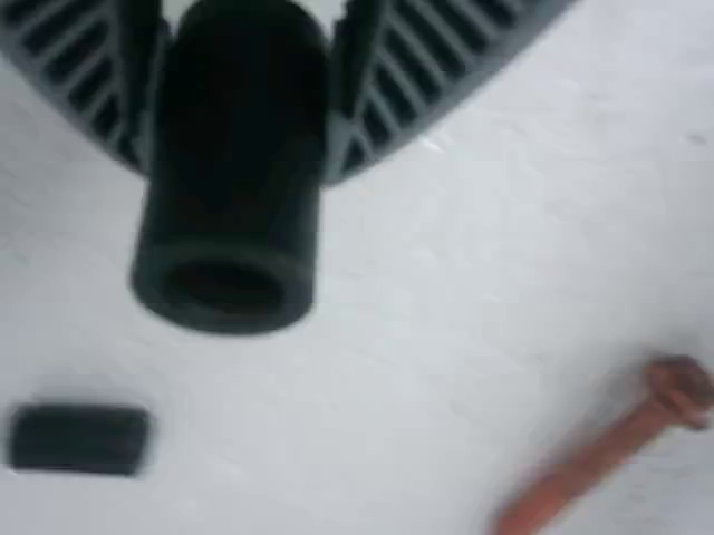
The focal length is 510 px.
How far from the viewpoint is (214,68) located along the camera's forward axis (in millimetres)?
85

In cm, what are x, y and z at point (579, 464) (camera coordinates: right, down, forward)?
(8.8, 7.9, 19.6)

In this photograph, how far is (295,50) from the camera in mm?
89

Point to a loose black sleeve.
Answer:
(79, 438)

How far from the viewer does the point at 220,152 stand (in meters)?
0.078

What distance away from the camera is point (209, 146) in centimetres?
7.9

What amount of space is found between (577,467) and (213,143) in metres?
0.186

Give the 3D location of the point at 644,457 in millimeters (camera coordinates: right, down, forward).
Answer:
(118, 80, 205)

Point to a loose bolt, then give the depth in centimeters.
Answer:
[608, 450], 19.5 centimeters

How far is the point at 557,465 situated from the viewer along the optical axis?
0.204 metres

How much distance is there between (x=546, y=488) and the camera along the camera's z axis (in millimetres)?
195

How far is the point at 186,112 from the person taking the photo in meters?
0.083

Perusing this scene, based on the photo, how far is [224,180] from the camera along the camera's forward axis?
7.6 cm

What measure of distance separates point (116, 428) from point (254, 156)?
188mm
